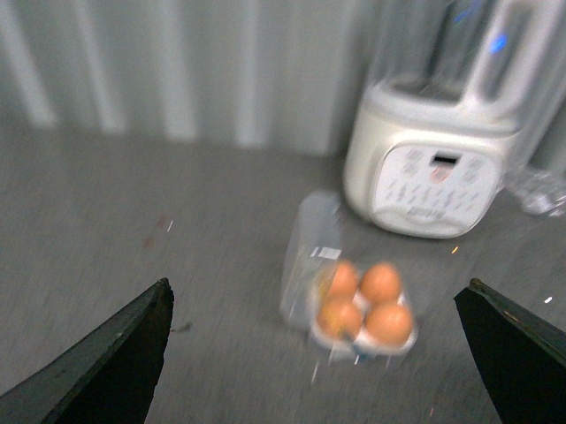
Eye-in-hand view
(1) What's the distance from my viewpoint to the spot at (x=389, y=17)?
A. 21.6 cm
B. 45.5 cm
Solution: B
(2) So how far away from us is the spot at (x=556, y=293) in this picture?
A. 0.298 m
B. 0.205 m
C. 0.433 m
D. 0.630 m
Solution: C
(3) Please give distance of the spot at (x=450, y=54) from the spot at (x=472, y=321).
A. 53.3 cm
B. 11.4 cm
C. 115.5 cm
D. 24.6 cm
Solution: A
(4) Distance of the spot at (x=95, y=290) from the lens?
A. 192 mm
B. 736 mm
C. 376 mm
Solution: C
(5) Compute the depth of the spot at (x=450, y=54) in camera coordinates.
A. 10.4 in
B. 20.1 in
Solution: B
